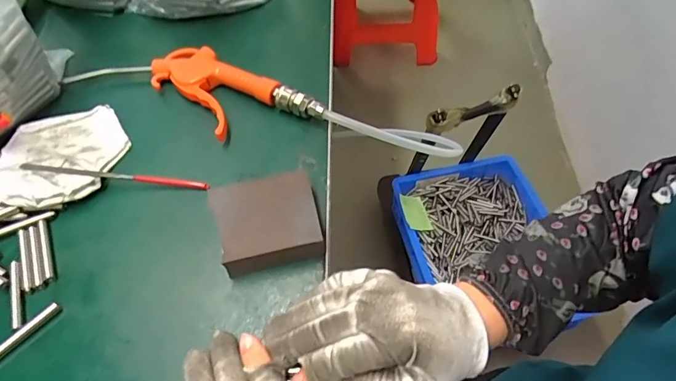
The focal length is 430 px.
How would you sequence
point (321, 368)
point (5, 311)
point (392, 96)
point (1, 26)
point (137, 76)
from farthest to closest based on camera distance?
point (392, 96) > point (137, 76) > point (1, 26) > point (5, 311) > point (321, 368)

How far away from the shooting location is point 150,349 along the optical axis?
0.997 ft

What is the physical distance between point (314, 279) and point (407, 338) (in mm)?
94

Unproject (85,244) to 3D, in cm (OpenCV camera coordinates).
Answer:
(-20.7, 4.4, 35.7)

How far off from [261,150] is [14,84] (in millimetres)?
235

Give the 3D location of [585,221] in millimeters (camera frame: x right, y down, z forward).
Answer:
(186, 23, 327)

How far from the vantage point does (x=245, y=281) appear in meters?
0.330

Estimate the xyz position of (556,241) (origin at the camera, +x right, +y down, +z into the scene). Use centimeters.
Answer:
(16.3, 3.8, 32.4)

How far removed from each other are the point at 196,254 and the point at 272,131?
14.5 centimetres

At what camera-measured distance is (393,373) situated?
0.861 ft

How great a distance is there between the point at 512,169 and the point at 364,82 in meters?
0.712

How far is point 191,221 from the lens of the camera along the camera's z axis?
1.179ft

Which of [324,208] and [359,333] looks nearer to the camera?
[359,333]

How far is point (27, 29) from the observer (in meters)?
0.414

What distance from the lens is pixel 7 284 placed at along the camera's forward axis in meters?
0.332

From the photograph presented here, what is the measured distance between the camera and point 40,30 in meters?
0.575

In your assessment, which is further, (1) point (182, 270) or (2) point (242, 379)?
(1) point (182, 270)

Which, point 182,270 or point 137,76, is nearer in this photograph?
point 182,270

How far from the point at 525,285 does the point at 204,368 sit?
8.81 inches

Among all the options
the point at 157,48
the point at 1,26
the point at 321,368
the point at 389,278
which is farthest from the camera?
the point at 157,48

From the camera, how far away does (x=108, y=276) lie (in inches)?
13.33

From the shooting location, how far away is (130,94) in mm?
465

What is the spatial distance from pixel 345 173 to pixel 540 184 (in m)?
0.761
